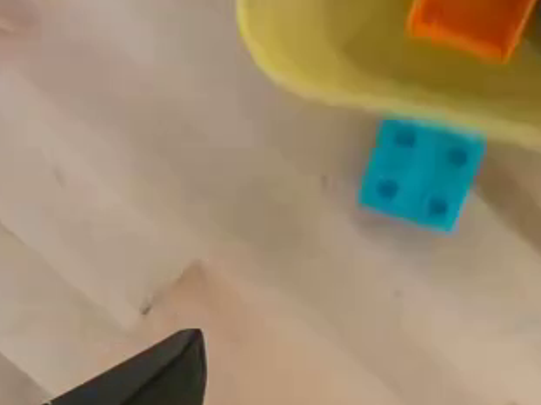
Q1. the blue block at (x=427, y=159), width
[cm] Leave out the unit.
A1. 3.1

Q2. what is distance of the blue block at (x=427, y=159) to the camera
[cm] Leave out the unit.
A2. 17.1

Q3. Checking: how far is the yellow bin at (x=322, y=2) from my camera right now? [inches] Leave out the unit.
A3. 7.1

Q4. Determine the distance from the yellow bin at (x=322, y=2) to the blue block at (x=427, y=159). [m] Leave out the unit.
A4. 0.061

